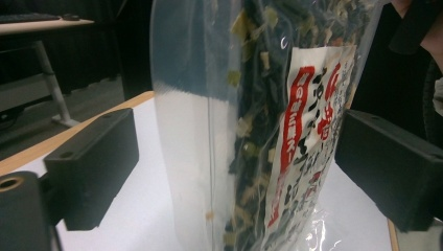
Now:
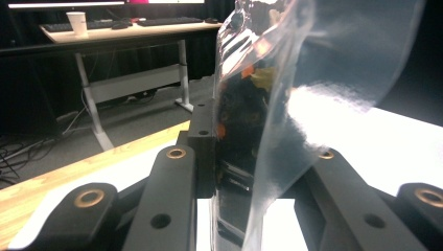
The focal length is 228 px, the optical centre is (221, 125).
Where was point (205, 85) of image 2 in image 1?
[93, 93]
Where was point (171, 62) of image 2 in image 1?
[37, 71]
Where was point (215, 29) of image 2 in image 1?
[73, 28]
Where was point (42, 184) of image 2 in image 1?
out of view
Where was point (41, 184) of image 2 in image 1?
out of view
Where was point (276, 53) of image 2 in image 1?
out of view
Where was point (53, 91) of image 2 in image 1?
out of view
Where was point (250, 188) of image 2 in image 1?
out of view
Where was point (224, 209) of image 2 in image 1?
out of view
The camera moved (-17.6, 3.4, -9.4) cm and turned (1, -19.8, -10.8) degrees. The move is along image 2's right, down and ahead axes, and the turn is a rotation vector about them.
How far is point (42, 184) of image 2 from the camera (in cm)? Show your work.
Same point in image 1: out of view, so can't triangulate
Depth ≈ 36.4 cm
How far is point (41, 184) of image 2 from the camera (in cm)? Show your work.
Same point in image 1: out of view, so can't triangulate
Depth ≈ 36.4 cm
